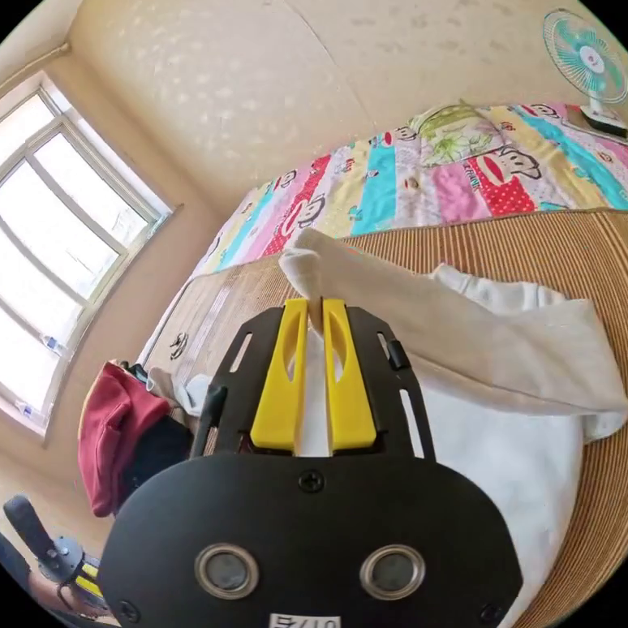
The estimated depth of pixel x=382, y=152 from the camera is 787 mm.
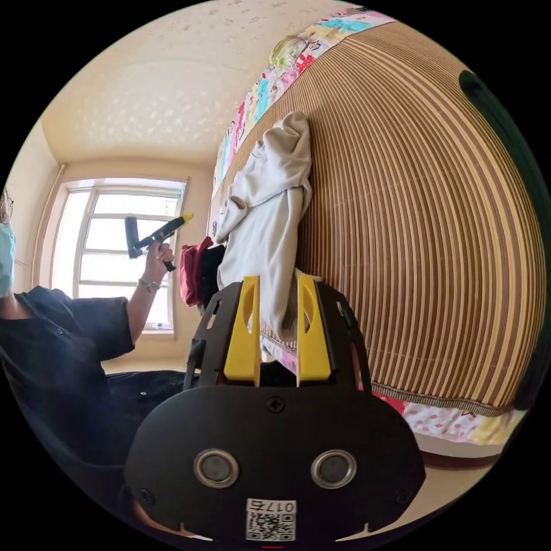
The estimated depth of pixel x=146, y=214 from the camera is 1638 mm.
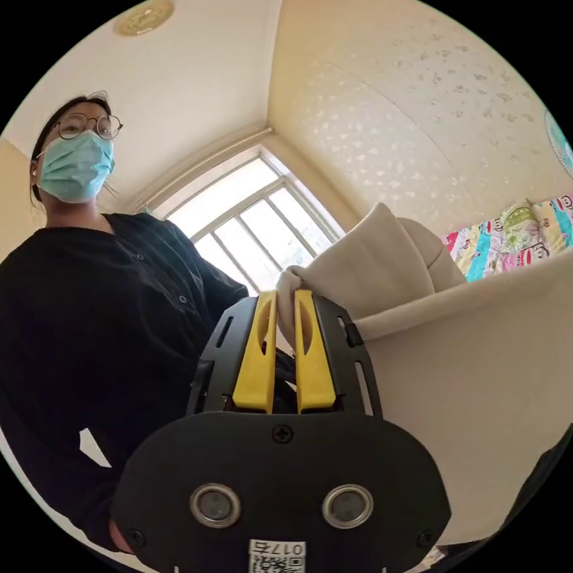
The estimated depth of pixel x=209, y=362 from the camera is 70 mm.
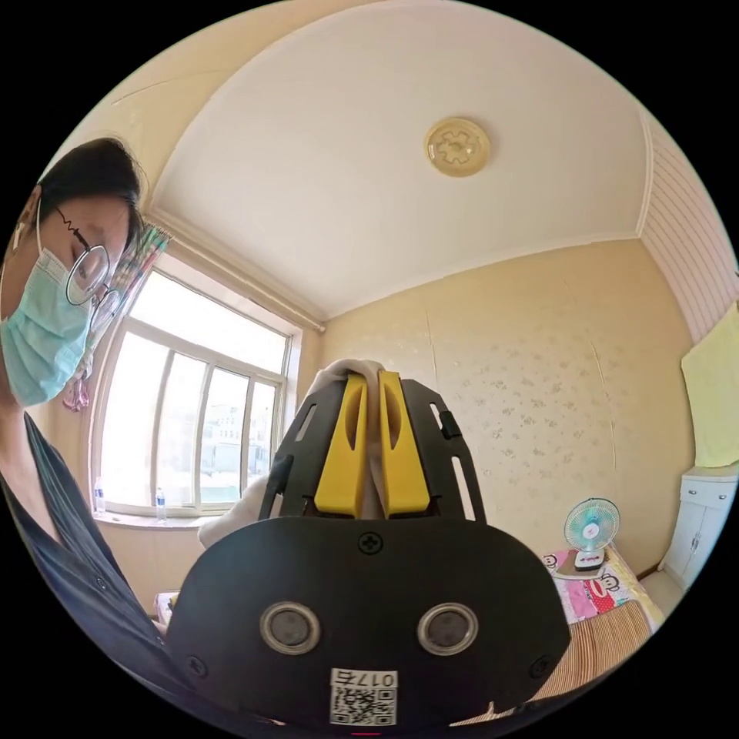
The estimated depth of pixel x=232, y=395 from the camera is 2020 mm.
